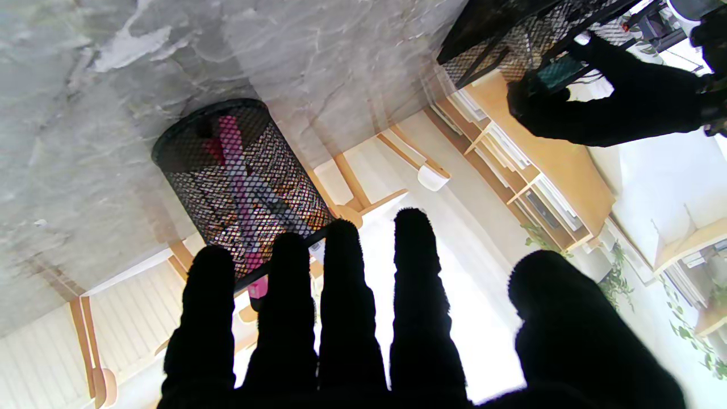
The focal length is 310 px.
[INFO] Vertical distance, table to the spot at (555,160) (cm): 21.0
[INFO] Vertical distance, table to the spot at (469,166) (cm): 13.2
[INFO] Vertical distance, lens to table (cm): 9.4
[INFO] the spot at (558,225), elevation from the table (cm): 29.6
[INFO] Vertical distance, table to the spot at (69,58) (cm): 0.0
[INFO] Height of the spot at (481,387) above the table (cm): 38.6
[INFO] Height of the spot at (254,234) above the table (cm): 7.4
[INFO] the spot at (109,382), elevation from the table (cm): 11.4
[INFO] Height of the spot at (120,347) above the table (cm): 8.5
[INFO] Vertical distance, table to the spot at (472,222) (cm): 20.9
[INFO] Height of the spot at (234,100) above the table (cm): 0.0
